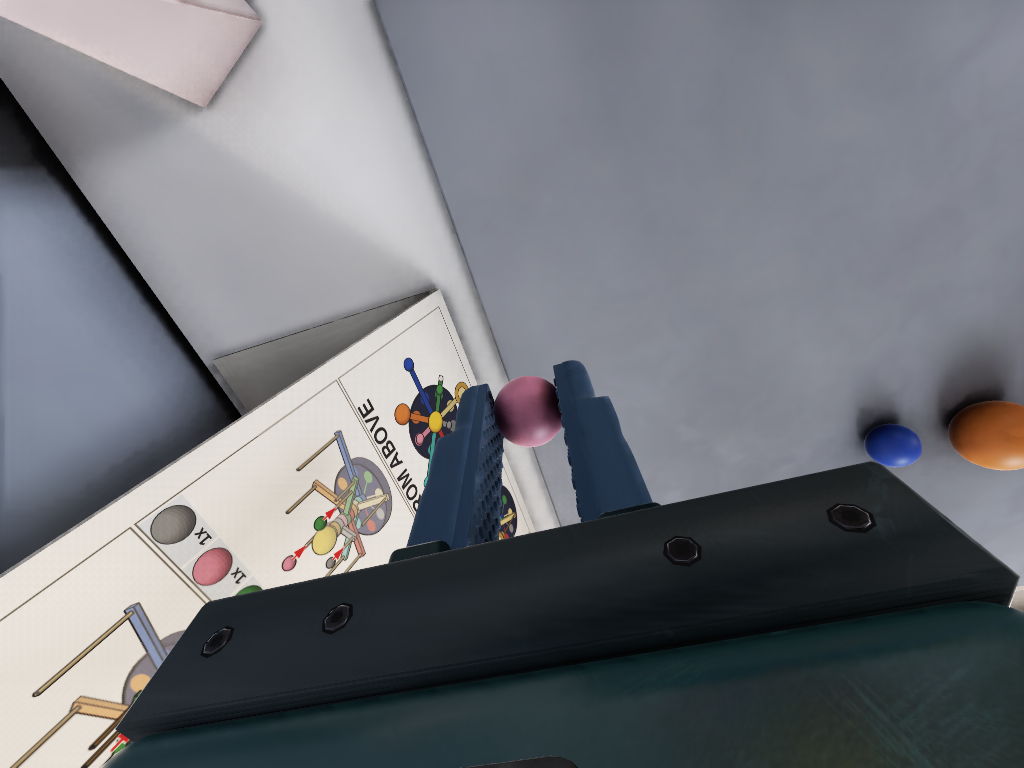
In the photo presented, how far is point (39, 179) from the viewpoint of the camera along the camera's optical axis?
0.771 ft

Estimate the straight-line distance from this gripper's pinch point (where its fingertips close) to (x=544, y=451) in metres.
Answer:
0.168

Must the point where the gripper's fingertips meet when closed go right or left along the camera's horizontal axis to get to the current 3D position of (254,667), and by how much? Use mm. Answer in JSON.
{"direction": "left", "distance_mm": 42}

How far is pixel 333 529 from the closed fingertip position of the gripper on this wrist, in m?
0.113

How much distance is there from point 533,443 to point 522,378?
0.073ft

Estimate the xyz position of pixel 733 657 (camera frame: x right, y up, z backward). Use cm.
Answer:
(2.3, -2.8, -4.3)

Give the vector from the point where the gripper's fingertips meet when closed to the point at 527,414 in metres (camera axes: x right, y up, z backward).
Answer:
(-0.001, -0.005, 0.019)

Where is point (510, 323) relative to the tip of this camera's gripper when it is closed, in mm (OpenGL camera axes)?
(-7, 43, -114)

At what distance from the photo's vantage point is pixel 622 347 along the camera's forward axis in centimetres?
27.4

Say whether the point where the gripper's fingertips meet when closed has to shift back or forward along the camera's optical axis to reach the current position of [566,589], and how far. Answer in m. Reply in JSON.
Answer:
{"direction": "back", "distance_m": 0.098}

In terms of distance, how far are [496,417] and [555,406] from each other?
2.0 centimetres

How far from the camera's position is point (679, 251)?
0.805 feet

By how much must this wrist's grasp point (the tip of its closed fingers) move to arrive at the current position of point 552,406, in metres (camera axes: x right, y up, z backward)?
(0.008, -0.003, 0.016)

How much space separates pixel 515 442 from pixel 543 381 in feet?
0.074

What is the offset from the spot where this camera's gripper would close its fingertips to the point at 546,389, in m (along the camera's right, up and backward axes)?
(0.006, 0.003, 0.014)

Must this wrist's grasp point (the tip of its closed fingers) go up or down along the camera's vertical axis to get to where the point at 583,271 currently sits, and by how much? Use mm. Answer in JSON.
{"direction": "up", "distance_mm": 72}

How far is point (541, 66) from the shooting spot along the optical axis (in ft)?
0.675

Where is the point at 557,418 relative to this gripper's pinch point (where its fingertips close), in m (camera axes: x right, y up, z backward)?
(0.009, -0.007, 0.015)

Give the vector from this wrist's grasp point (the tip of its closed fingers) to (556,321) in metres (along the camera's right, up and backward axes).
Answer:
(0.023, 0.045, -0.114)

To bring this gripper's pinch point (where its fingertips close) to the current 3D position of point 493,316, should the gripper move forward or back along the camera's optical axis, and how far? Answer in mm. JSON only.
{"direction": "forward", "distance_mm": 112}
